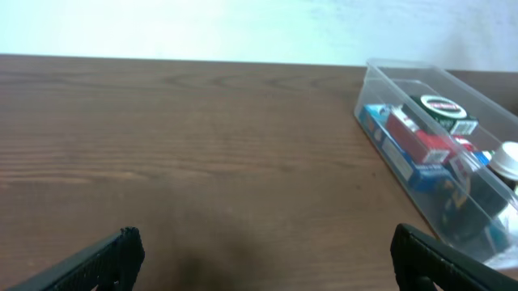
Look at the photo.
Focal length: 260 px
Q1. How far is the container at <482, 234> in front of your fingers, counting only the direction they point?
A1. 11.3cm.

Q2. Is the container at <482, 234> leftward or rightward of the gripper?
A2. Right.

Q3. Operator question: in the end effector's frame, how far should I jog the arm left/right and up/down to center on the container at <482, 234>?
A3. Right 20.8cm, then down 11.0cm.

